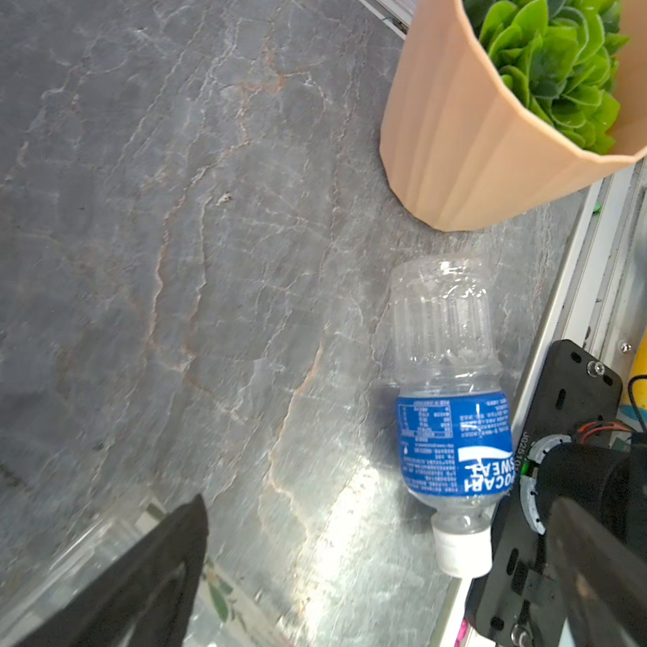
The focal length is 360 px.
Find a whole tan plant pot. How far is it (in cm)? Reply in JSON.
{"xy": [475, 160], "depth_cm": 17.4}
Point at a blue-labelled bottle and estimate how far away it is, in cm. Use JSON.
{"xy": [454, 407], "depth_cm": 18.2}
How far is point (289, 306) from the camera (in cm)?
22.4
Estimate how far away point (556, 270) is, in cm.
29.7
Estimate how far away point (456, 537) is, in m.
0.190
